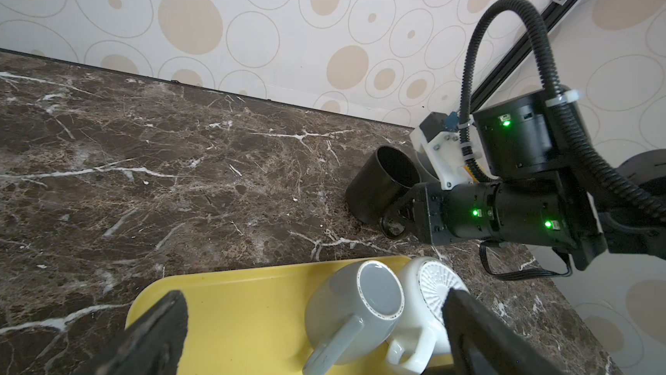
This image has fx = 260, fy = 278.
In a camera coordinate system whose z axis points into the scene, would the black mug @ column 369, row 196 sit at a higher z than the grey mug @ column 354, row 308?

yes

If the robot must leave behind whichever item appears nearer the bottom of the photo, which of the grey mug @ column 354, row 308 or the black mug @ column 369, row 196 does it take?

the black mug

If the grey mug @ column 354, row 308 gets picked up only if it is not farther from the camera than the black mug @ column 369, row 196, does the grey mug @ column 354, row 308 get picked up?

yes

